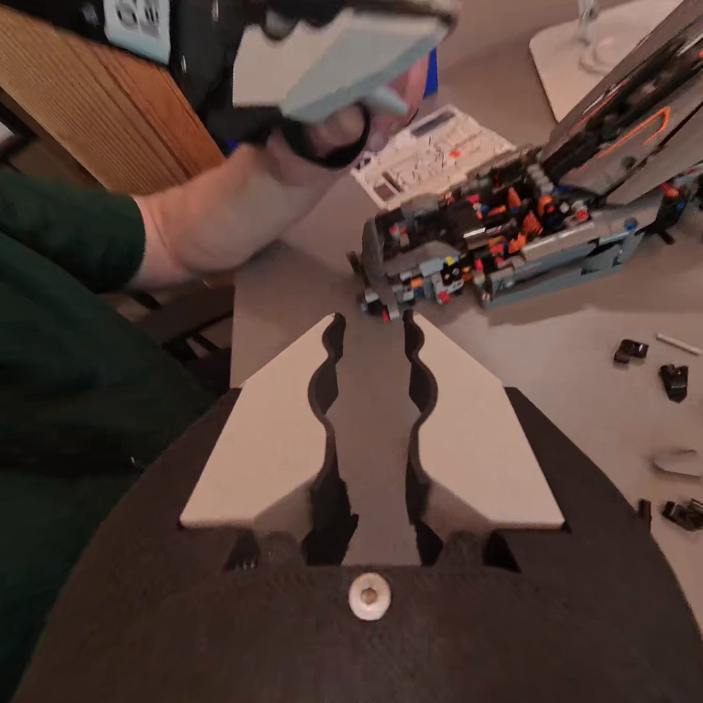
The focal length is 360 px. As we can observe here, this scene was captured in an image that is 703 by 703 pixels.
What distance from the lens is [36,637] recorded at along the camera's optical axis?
233 millimetres

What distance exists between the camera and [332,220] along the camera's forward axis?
398 mm

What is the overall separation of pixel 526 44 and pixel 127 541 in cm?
63.6

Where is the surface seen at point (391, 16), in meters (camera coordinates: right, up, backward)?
(0.012, 0.091, -0.096)

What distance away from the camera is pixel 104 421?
1.003 feet

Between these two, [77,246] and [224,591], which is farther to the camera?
[77,246]

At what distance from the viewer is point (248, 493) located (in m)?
0.069

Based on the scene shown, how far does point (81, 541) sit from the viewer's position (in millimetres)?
262

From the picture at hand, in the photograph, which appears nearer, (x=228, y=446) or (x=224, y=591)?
(x=224, y=591)

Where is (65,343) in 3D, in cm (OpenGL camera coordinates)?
(-23.0, 0.7, -30.6)

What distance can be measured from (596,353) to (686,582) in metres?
0.129

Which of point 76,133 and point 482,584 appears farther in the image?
point 76,133

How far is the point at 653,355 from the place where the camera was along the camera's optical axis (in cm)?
21.5

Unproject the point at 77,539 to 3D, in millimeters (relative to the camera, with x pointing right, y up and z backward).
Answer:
(-188, -130, -261)

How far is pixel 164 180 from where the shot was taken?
27.37 inches

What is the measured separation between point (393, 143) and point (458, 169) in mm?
108

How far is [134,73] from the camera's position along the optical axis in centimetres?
58.4

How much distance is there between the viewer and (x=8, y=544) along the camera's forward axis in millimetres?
233

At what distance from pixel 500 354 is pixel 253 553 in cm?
22.8

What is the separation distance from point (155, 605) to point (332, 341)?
0.080m

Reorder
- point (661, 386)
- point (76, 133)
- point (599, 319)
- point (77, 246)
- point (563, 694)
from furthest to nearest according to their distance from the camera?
point (76, 133) > point (77, 246) > point (599, 319) > point (661, 386) > point (563, 694)

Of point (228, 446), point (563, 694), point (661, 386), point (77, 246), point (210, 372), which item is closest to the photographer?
point (563, 694)

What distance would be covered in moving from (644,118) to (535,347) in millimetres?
154
